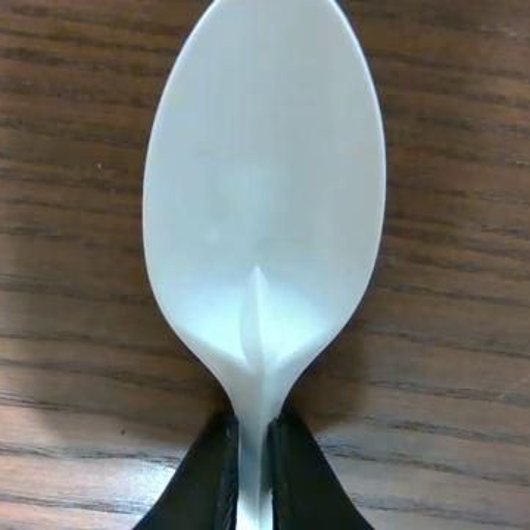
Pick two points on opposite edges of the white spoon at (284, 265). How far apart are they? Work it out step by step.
Real span ≈ 3.9 cm
Endpoints: (147, 265), (373, 265)
Apparent span = 373 - 147 = 226 px
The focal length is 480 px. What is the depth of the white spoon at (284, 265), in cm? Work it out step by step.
Distance = focal length · real span / apparent span = 480 · 3.9 / 226 = 8.3 cm
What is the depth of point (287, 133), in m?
0.08
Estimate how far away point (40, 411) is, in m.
0.10
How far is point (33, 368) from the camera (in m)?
0.09
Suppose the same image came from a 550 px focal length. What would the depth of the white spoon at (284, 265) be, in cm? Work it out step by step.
Distance = focal length · real span / apparent span = 550 · 3.9 / 226 = 9.5 cm
